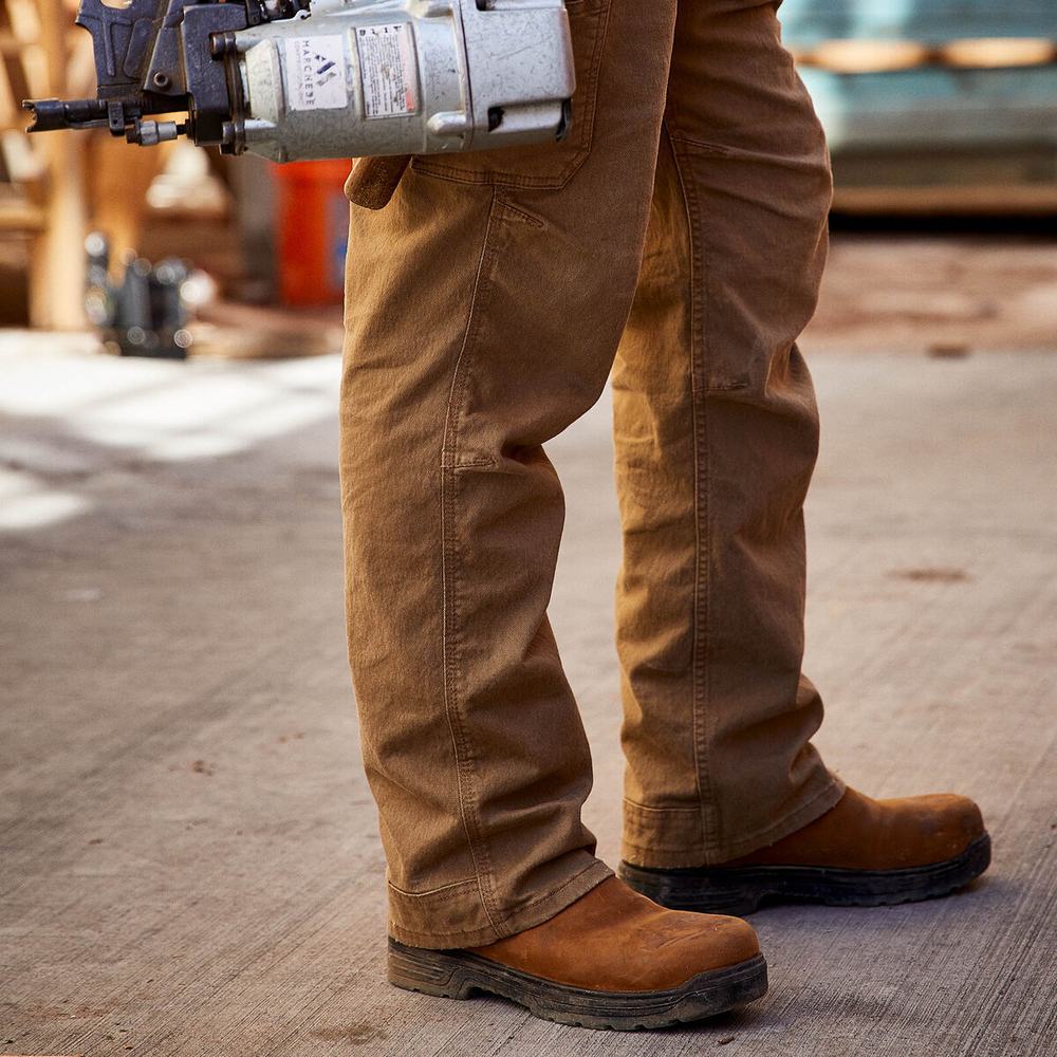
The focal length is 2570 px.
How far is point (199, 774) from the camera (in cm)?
258.4
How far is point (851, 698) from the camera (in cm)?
278.8
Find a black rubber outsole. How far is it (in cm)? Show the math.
Position in the image: (576, 998)
Edges: (389, 976), (760, 995)
Span in pixels = sqrt((760 - 389)**2 + (995 - 976)**2) = 371 px
True span ~ 29.1 cm
Distance from the camera = focal length * true span / span in pixels = 2570 * 29.1 / 371 = 201.6 cm
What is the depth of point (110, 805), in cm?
249.8
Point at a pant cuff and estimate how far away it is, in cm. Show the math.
Position in the image: (470, 913)
Edges: (390, 930), (612, 873)
Span in pixels = sqrt((612 - 390)**2 + (930 - 873)**2) = 229 px
True span ~ 18.1 cm
Distance from the camera = focal length * true span / span in pixels = 2570 * 18.1 / 229 = 203.1 cm
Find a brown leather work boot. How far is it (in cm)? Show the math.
Position in the image: (601, 963)
Edges: (389, 969), (763, 963)
Span in pixels = sqrt((763 - 389)**2 + (969 - 963)**2) = 374 px
True span ~ 29.2 cm
Distance from the camera = focal length * true span / span in pixels = 2570 * 29.2 / 374 = 200.7 cm
